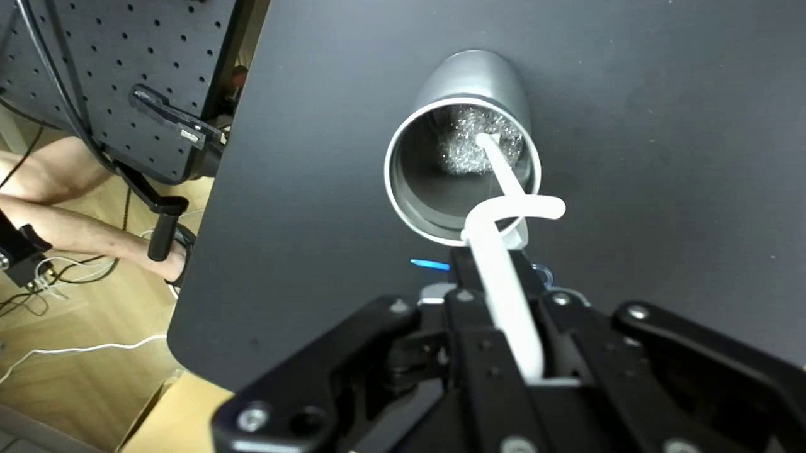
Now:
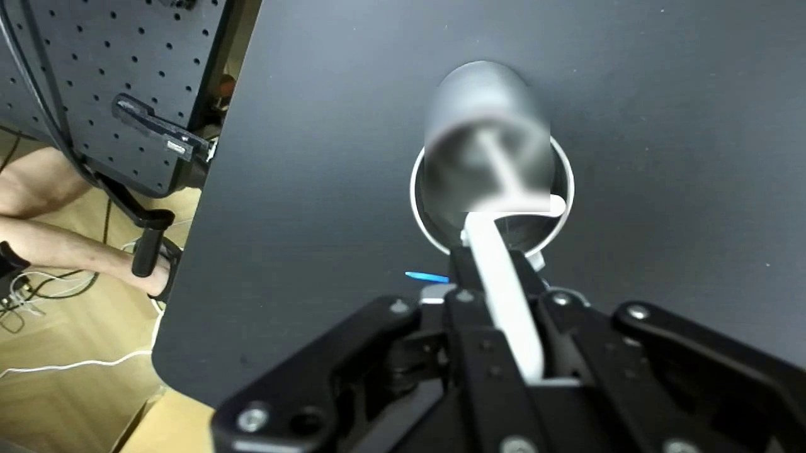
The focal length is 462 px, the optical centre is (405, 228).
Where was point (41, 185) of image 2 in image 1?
[64, 173]
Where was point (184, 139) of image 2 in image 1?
[197, 128]
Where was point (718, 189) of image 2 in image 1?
[722, 183]
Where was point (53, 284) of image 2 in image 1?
[75, 269]
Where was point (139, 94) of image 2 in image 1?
[155, 84]
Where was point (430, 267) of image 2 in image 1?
[432, 256]
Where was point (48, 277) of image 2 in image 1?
[71, 263]
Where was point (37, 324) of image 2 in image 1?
[60, 307]
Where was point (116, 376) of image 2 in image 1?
[135, 359]
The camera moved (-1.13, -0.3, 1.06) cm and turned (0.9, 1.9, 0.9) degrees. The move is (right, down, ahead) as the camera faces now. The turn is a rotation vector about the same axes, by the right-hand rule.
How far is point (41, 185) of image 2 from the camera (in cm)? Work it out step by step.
Match in image 1: (64, 173)
Lens distortion: small
Without the rotation = (64, 173) rotated by (-0.9, -1.9, -0.9) degrees = (40, 185)
Disparity in x = 40 − 41 = -1 px, too small to triangulate
Estimated depth ≈ 94.9 cm
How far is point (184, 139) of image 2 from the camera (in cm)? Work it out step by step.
Match in image 1: (197, 128)
Lens distortion: small
Without the rotation = (197, 128) rotated by (-0.9, -1.9, -0.9) degrees = (177, 137)
Disparity in x = 177 − 184 = -7 px, too small to triangulate
Estimated depth ≈ 47.2 cm
